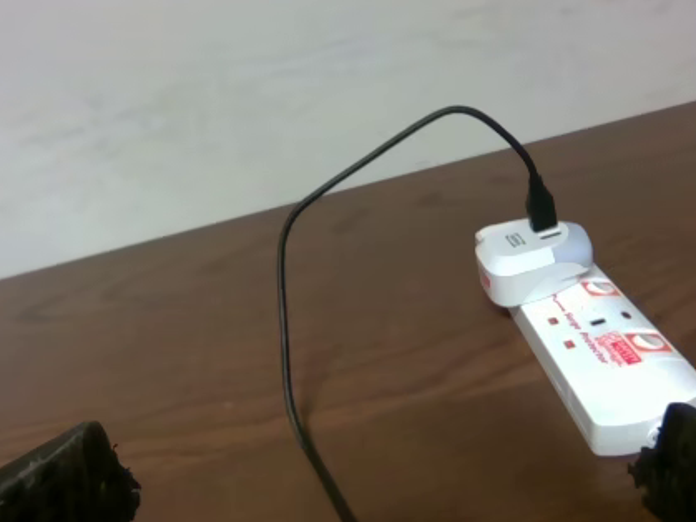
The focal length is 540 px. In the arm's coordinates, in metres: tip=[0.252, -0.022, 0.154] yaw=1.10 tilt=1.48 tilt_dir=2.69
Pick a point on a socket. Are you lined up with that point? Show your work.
Socket: pixel (608, 356)
Spot straight below the gripper: below the picture
Offset right in the picture: about 0.097 m
Offset up in the picture: about 0.157 m
Picture right, in the arm's axes = (cos(yaw), sin(yaw)) = (cos(1.10), sin(1.10)) = (0.454, 0.891)
Picture up, in the arm's axes = (-sin(yaw), cos(yaw)) = (-0.891, 0.454)
Move = offset right * picture right + offset up * picture up = 0.097 * (0.454, 0.891) + 0.157 * (-0.891, 0.454) = (-0.096, 0.158) m
Target = tip + move = (0.252, -0.022) + (-0.096, 0.158) = (0.156, 0.136) m
Length of the move = sqrt((-0.096)^2 + 0.158^2) = 0.185 m
Lined up (within 0.02 m)? 0.185 >= 0.02, so no
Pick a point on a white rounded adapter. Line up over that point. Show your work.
White rounded adapter: pixel (525, 256)
Spot straight below the gripper: below the picture
Offset right in the picture: about 0.072 m
Offset up in the picture: about 0.224 m
Picture right, in the arm's axes = (cos(yaw), sin(yaw)) = (cos(1.10), sin(1.10)) = (0.454, 0.891)
Picture up, in the arm's axes = (-sin(yaw), cos(yaw)) = (-0.891, 0.454)
Move = offset right * picture right + offset up * picture up = 0.072 * (0.454, 0.891) + 0.224 * (-0.891, 0.454) = (-0.167, 0.166) m
Target = tip + move = (0.252, -0.022) + (-0.167, 0.166) = (0.085, 0.144) m
Length of the move = sqrt((-0.167)^2 + 0.166^2) = 0.235 m
Lined up already (within 0.02 m)? 0.235 >= 0.02, so no
